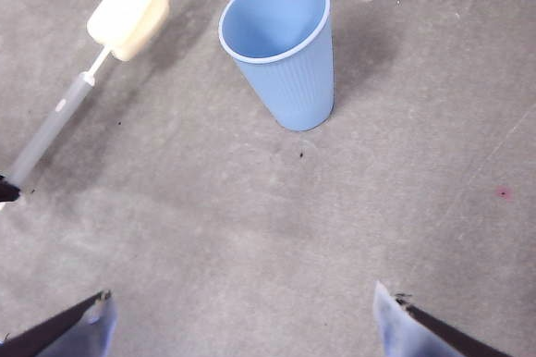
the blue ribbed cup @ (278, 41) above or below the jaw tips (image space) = above
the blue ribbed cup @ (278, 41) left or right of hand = right
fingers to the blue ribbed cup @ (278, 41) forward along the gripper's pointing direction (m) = 0.271
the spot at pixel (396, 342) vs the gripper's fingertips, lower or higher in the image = lower
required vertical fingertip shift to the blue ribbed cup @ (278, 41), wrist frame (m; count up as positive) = 0.086
